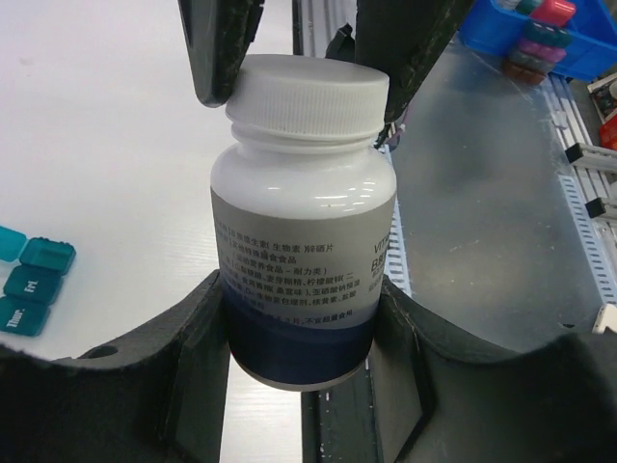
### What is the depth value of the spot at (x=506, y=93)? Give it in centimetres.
The depth is 71.8 cm.

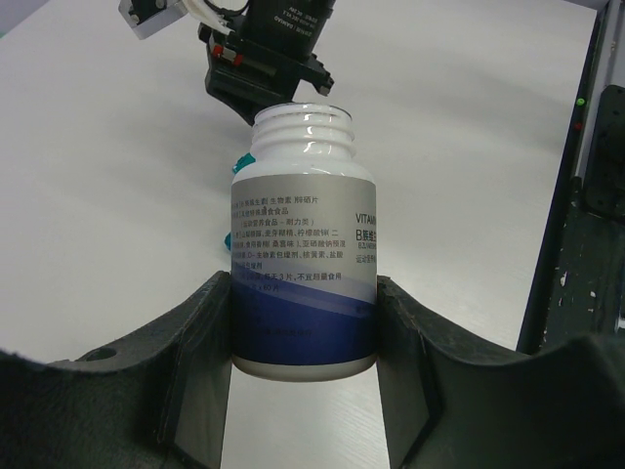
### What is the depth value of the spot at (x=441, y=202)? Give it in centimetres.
The depth is 40.3 cm.

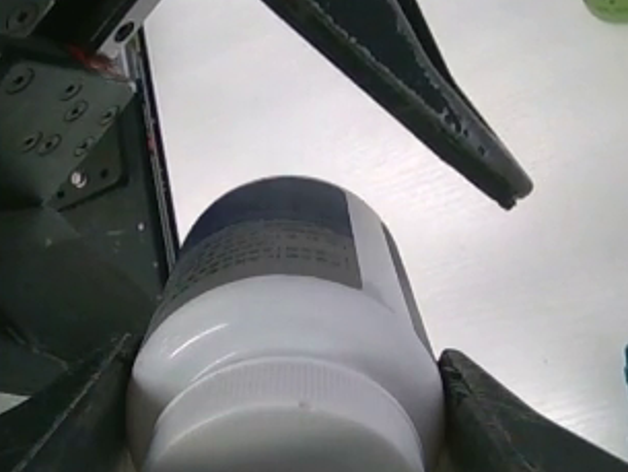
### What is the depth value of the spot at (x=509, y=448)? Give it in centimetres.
The depth is 9.4 cm.

